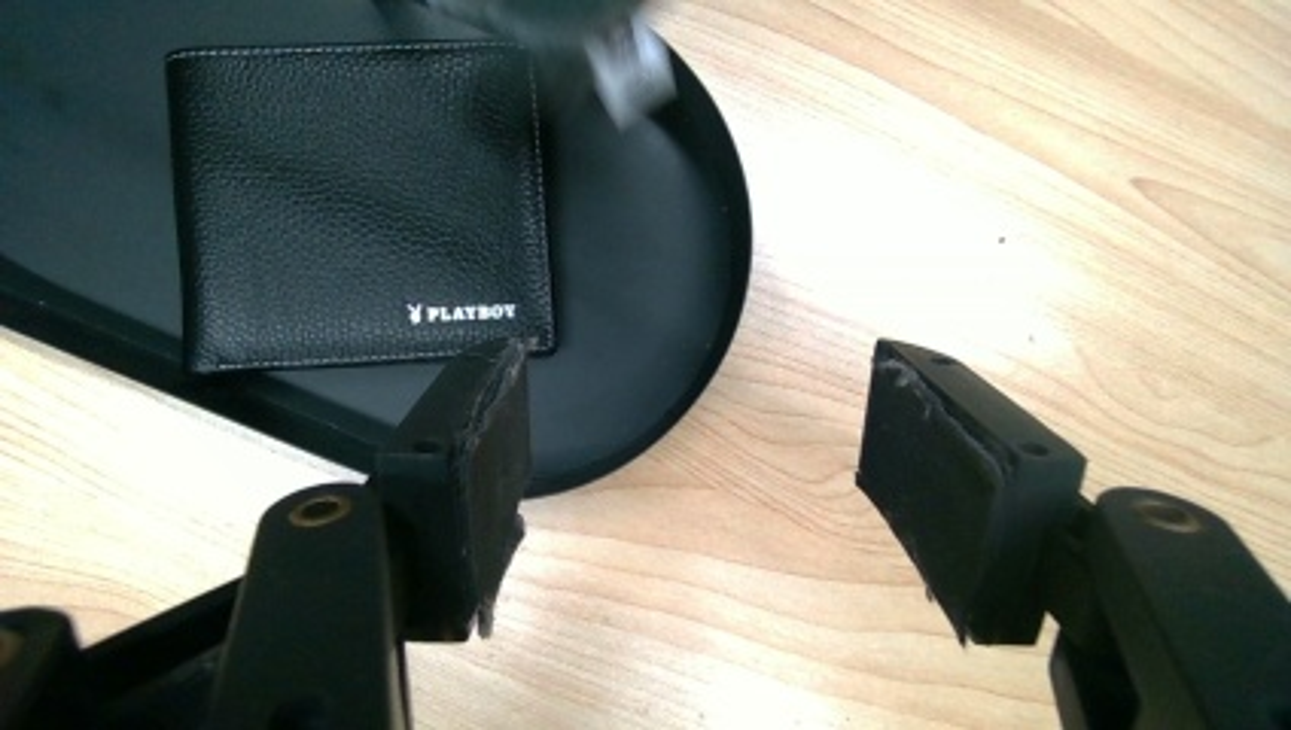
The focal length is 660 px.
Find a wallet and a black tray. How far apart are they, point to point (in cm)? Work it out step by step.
Wallet: pixel (357, 150), depth ~ 19.6 cm
Black tray: pixel (647, 196), depth ~ 21.9 cm
Difference across the image ~ 8.7 cm
Depth difference = 21.9 - 19.6 = 2.3 cm
Total distance = sqrt(difference across the image**2 + depth difference**2) = sqrt(8.7**2 + 2.3**2) = 9.0 cm
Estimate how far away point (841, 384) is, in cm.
22.5
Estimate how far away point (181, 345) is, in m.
0.212
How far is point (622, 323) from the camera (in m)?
0.219
